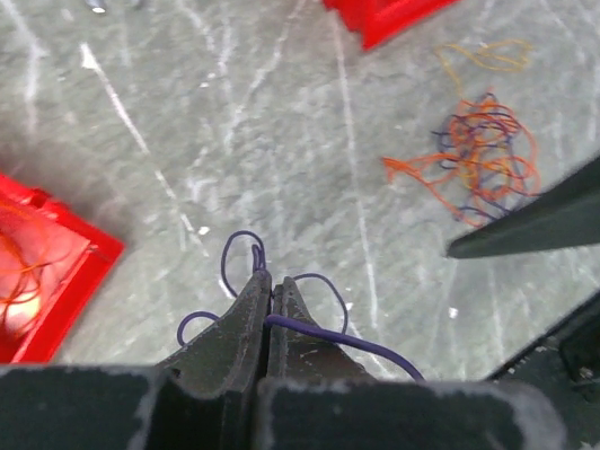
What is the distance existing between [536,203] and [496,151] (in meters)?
0.32

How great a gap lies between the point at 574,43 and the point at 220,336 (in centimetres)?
56.3

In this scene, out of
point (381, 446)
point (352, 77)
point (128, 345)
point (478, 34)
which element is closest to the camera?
point (381, 446)

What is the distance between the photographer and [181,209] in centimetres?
39.9

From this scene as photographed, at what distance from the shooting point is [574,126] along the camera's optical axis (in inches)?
20.07

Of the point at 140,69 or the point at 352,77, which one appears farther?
the point at 352,77

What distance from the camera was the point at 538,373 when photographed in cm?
48.2

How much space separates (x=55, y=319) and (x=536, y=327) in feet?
1.43

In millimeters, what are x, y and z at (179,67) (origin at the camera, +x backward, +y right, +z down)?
(-403, -100, -131)

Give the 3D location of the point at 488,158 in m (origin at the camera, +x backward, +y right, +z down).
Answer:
(-0.479, 0.186, -0.065)

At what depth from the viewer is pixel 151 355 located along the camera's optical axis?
1.271 ft

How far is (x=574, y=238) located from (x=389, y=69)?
29.5 centimetres

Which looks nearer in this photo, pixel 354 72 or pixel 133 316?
pixel 133 316

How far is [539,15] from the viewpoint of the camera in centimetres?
50.4

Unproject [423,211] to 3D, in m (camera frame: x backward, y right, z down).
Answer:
(-0.458, 0.116, -0.013)

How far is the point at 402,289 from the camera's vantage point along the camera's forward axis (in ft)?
1.47

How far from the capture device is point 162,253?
1.290 ft

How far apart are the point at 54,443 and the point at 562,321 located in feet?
1.81

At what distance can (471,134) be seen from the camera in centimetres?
47.5

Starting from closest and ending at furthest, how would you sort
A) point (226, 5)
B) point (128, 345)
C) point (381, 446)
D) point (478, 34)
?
point (381, 446)
point (128, 345)
point (226, 5)
point (478, 34)

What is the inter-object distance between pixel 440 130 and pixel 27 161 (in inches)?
14.12

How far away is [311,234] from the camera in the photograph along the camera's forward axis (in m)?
0.43

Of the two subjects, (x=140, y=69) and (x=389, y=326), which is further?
(x=389, y=326)
